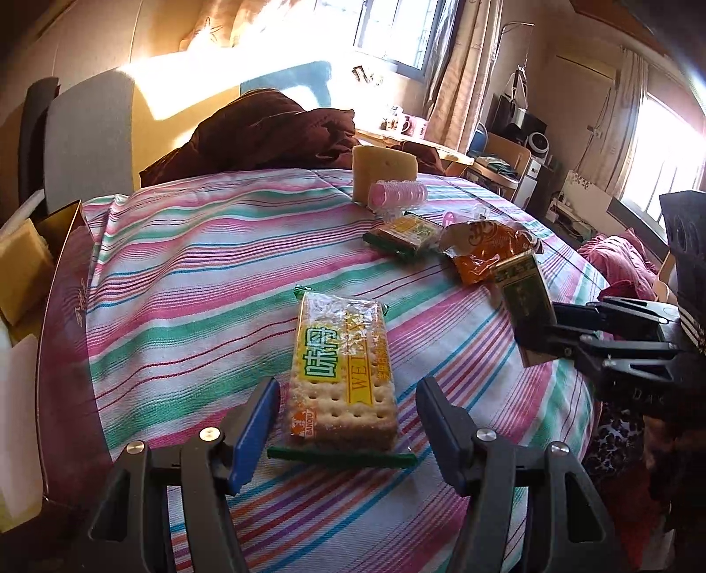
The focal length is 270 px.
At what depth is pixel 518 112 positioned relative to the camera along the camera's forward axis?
1.65m

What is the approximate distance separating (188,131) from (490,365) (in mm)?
1155

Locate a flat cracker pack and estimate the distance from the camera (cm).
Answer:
(341,370), 13.0 cm

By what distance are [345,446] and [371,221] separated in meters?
0.28

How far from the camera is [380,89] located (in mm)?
1186

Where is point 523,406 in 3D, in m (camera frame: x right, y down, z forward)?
(0.132, 0.074, 0.163)

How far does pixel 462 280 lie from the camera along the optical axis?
0.27 m

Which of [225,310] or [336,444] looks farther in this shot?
[225,310]

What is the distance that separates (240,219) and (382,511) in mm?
303

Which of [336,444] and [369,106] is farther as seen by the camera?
[369,106]

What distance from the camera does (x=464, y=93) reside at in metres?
1.26

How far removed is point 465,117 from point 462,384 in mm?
1958

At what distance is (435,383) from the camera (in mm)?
103

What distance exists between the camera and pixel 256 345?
167 mm

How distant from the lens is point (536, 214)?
2120 mm

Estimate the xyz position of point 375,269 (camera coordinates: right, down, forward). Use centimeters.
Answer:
(2.7, -3.7, 25.6)

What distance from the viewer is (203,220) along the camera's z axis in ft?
0.90
